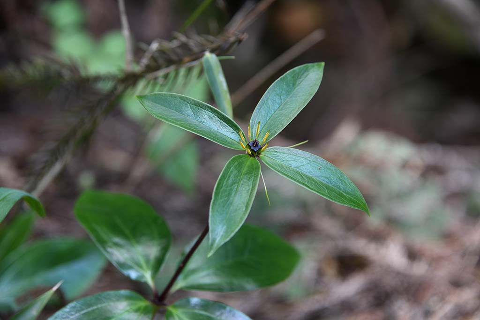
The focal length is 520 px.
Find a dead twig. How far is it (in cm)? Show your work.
Pixel: (277, 65)
Opposite edges: (232, 100), (322, 30)
Apparent size = √((322 - 232)² + (100 - 30)²) = 114 px
Real size ≈ 9.1 cm
Depth = focal length × real size / apparent size = 520 × 9.1 / 114 = 41.5 cm
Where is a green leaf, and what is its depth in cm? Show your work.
Pixel: (240, 263)
Opposite edges: (175, 282), (296, 251)
Apparent size = √((296 - 175)² + (282 - 251)²) = 125 px
Real size ≈ 7.0 cm
Depth = focal length × real size / apparent size = 520 × 7.0 / 125 = 29.1 cm
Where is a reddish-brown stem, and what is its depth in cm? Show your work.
Pixel: (180, 269)
Opposite edges: (157, 303), (207, 225)
Apparent size = √((207 - 157)² + (303 - 225)²) = 93 px
Real size ≈ 4.8 cm
Depth = focal length × real size / apparent size = 520 × 4.8 / 93 = 26.8 cm
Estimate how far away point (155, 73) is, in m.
0.327
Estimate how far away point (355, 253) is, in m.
0.435
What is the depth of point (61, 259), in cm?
33.1
